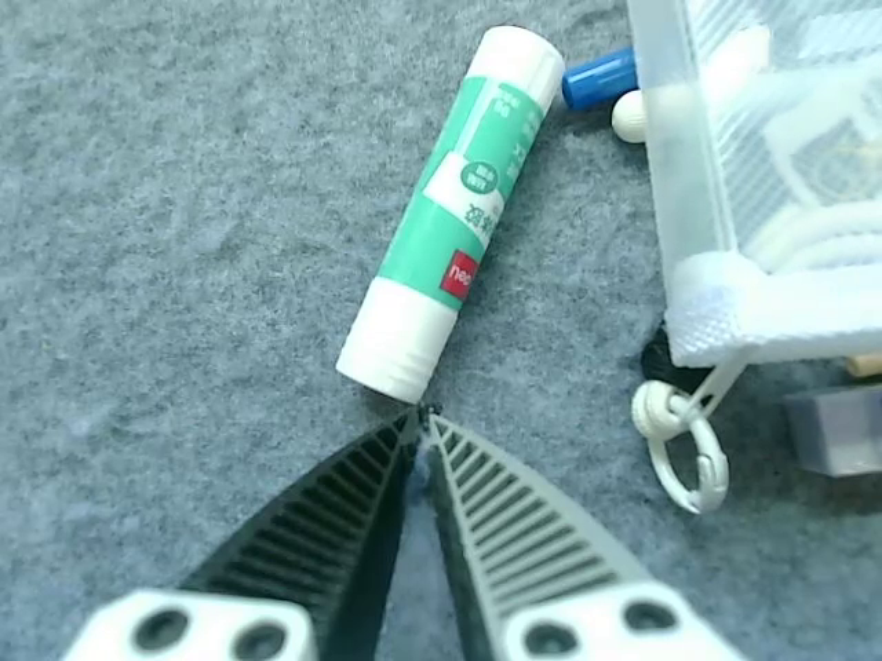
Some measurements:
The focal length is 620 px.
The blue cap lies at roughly 136 millimetres from the camera.
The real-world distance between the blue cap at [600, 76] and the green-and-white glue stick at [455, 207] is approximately 46 millimetres.
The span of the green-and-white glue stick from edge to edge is 19 millimetres.
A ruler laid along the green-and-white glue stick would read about 79 millimetres.
